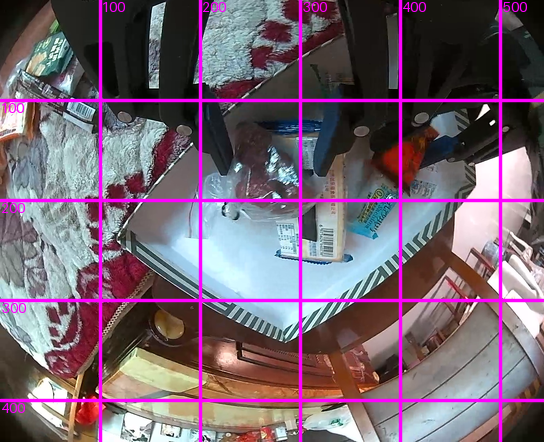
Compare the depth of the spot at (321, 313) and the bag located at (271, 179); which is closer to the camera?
the bag located at (271, 179)

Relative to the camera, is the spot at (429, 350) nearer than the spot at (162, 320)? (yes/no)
no

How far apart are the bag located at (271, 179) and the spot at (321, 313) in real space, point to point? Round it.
0.18 m

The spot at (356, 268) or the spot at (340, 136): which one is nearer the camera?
the spot at (340, 136)

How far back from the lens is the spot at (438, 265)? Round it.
0.30 m

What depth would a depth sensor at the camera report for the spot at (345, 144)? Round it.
0.09 m

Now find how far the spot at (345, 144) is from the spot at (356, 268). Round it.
0.19 m

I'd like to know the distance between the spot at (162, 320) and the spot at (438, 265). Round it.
0.58 m

